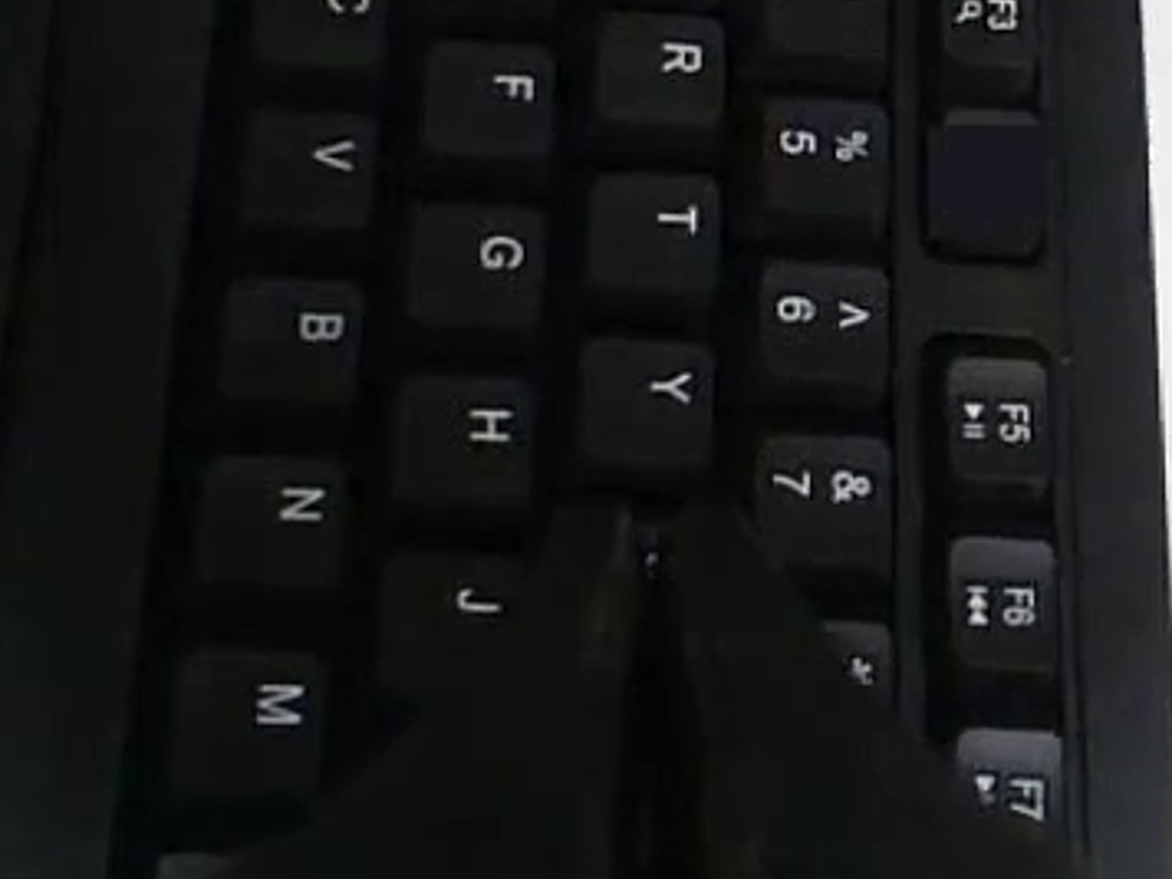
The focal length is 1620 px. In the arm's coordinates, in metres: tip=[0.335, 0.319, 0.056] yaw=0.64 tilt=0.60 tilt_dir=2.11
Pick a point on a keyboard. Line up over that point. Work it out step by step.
Keyboard: pixel (511, 34)
Going straight down, the gripper lands at: (603, 686)
Offset right in the image ~ -0.012 m
Offset up in the image ~ 0.071 m
Image right, in the arm's axes = (cos(yaw), sin(yaw)) = (cos(0.64), sin(0.64)) = (0.802, 0.597)
Image up, in the arm's axes = (-sin(yaw), cos(yaw)) = (-0.597, 0.802)
Move = offset right * image right + offset up * image up = -0.012 * (0.802, 0.597) + 0.071 * (-0.597, 0.802) = (-0.052, 0.050) m
Target = tip + move = (0.335, 0.319) + (-0.052, 0.050) = (0.283, 0.369) m
Length of the move = sqrt((-0.052)**2 + 0.050**2) = 0.072 m
Lined up before the move (within 0.02 m)? 0.072 >= 0.02, so no
